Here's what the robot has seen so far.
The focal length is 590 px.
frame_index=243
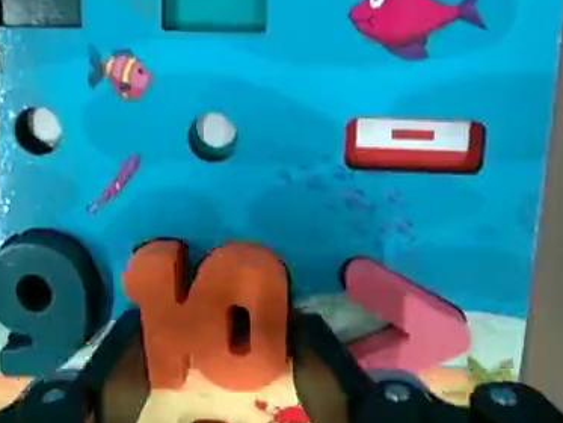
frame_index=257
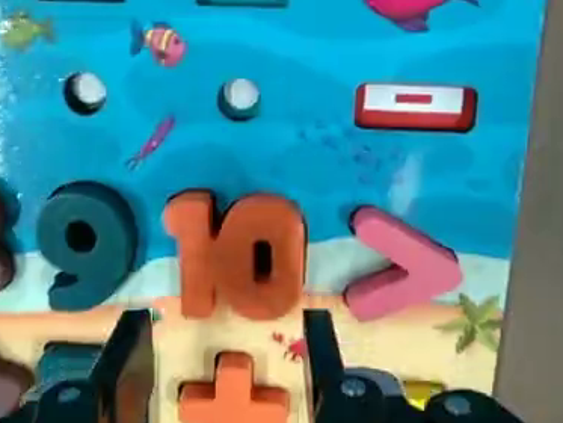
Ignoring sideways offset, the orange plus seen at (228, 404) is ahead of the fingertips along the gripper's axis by two centimetres.
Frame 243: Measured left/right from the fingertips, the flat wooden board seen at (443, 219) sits five centimetres right.
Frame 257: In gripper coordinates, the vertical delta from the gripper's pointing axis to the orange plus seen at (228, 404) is three centimetres down.
